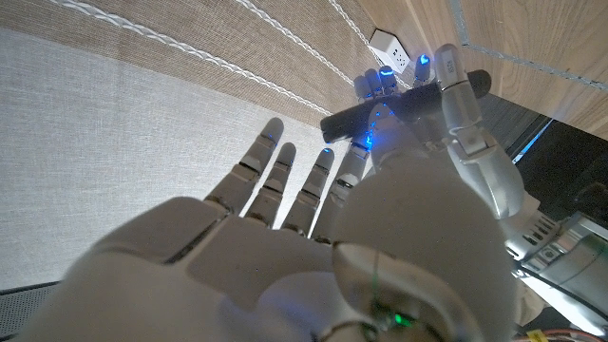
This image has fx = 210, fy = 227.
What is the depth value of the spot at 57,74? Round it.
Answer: 31 cm
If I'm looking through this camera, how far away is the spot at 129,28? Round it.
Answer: 32 cm
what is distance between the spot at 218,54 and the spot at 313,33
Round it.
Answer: 22 cm
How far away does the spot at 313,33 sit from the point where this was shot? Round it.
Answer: 48 cm
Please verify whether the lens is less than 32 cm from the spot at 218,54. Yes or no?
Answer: no
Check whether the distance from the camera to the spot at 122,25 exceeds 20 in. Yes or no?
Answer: no
